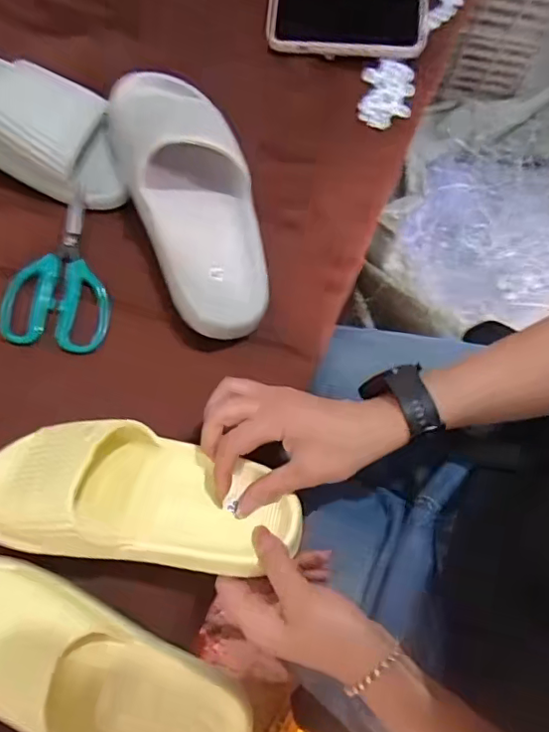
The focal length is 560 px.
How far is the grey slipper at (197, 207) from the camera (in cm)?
48.9
